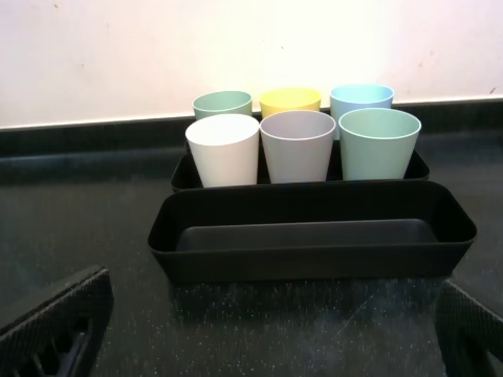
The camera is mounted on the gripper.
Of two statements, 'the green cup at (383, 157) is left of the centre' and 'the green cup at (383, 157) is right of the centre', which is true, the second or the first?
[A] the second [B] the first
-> A
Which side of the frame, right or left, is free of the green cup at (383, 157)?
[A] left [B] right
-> A
